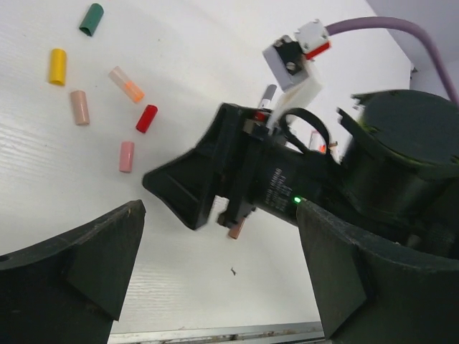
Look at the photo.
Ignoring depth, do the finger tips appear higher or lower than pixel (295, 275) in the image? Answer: higher
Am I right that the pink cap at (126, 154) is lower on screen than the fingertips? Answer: no
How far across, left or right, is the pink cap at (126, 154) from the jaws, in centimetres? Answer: 10.2 left
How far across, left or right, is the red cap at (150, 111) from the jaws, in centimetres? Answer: 8.1 left
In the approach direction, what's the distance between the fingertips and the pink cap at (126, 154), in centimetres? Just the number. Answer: 11.8
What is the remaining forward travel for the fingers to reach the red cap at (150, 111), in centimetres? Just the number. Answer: 16.4
